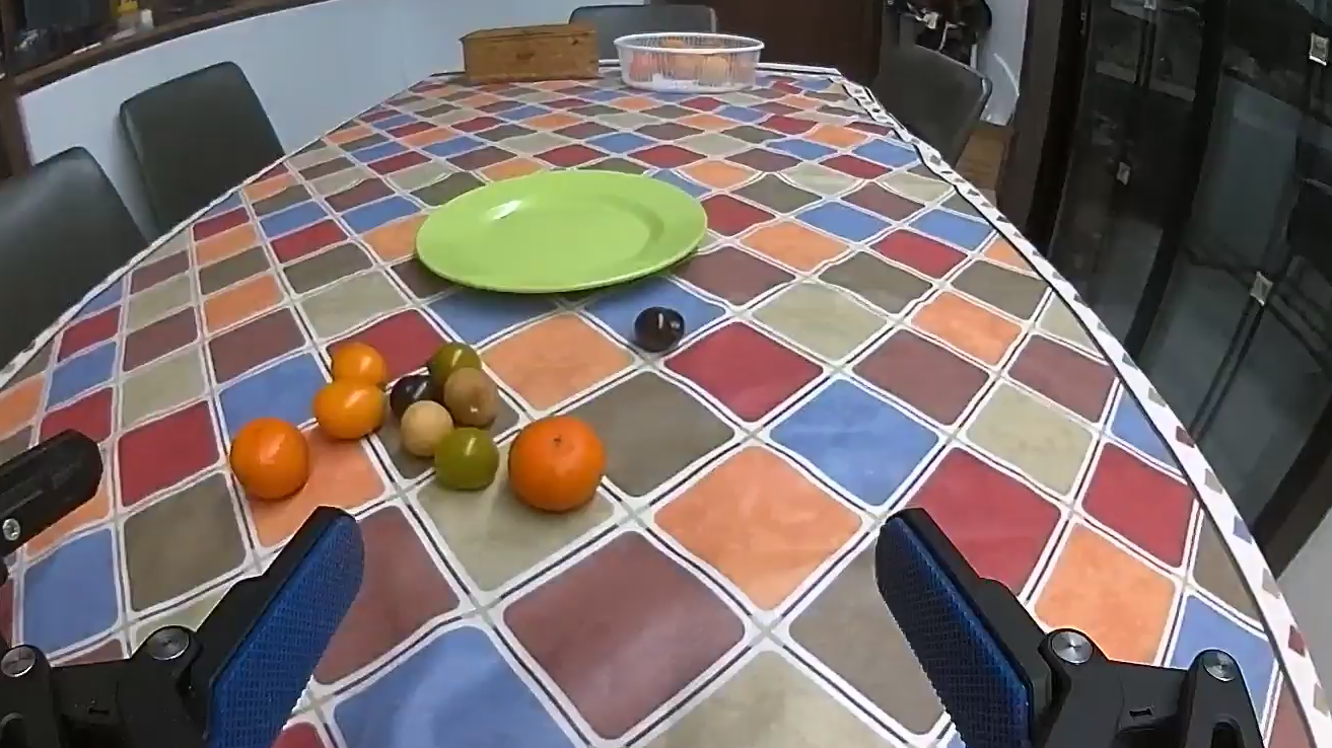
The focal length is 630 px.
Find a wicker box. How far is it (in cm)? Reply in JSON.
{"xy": [529, 50], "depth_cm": 107.5}
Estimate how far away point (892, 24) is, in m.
2.096
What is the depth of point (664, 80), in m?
0.983
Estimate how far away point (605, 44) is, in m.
1.368
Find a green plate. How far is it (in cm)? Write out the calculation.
Position in the image: (540, 233)
Opposite edges: (416, 239), (705, 223)
Size in the image = √((705 - 416)² + (239 - 223)²) = 289 px
Actual size ≈ 21.9 cm
Distance = focal length · actual size / size in the image = 630 · 21.9 / 289 = 47.7 cm
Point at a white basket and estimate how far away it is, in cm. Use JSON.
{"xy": [675, 64], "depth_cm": 95.5}
